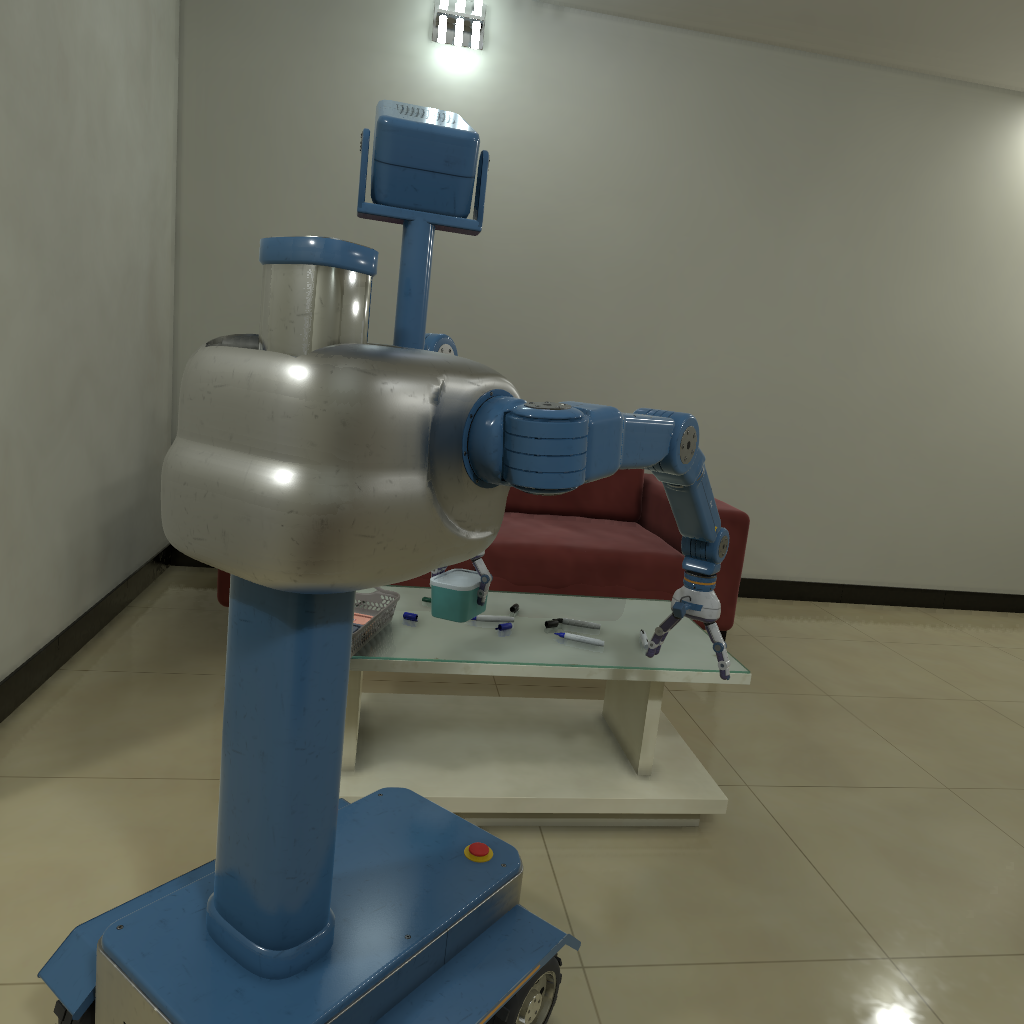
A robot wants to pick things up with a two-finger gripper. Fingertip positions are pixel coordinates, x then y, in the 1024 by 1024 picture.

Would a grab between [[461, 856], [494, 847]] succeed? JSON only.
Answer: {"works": true}

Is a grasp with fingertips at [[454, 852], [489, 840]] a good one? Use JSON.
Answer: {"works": false, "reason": "slips"}

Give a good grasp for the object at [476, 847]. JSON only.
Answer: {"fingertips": [[460, 849], [495, 853]]}

